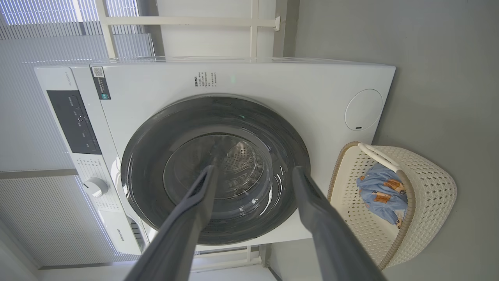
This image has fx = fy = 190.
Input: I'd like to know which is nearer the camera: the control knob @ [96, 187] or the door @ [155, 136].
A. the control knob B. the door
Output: B.
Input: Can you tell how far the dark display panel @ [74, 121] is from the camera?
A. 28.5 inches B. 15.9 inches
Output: B.
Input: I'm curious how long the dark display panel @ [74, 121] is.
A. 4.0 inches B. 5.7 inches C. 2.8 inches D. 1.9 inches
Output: B.
